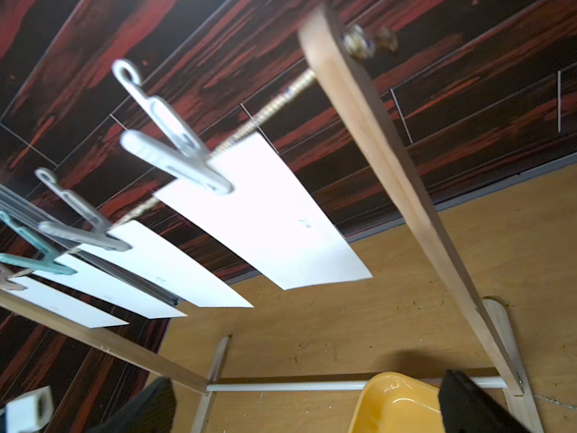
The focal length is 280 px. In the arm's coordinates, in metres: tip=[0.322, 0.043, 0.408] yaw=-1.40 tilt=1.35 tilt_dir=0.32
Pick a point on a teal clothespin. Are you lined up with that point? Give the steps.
Teal clothespin: at (43, 265)
Spot straight below the gripper: below the picture
Gap right in the picture: about -0.281 m
Gap up in the picture: about 0.148 m
Picture right, in the arm's axes = (cos(yaw), sin(yaw)) = (cos(-1.40), sin(-1.40)) = (0.170, -0.985)
Picture up, in the arm's axes = (-sin(yaw), cos(yaw)) = (0.985, 0.170)
Move = gap right * picture right + gap up * picture up = -0.281 * (0.170, -0.985) + 0.148 * (0.985, 0.170) = (0.098, 0.302) m
New position = tip + move = (0.322, 0.043) + (0.098, 0.302) = (0.420, 0.345) m
Distance to move = sqrt(0.098^2 + 0.302^2) = 0.318 m
Lined up (within 0.02 m)? 0.318 >= 0.02, so no
